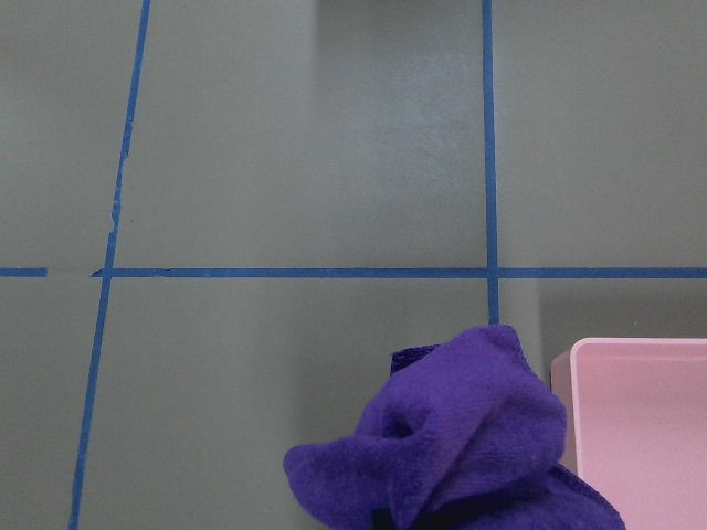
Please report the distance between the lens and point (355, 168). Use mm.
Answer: 540mm from the camera.
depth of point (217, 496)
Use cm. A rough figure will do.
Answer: The camera is 49cm from point (217, 496).
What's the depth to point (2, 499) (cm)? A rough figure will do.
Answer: I'd say 51cm.
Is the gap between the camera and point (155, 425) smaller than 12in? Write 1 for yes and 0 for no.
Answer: 0
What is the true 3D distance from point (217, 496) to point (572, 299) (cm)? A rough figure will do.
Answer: I get 39cm.
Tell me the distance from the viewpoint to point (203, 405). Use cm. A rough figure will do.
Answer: I'd estimate 51cm.
